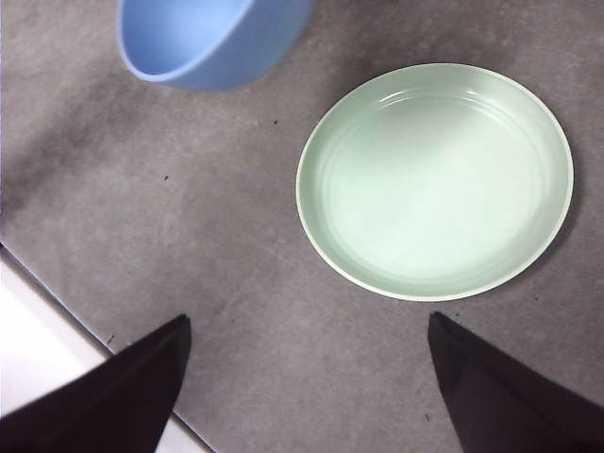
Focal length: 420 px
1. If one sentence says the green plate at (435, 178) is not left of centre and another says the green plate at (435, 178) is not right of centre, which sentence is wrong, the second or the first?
the second
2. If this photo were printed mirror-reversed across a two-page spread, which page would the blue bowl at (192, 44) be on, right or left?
right
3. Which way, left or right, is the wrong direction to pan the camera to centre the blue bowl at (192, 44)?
right
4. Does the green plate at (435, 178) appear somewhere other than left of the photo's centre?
yes
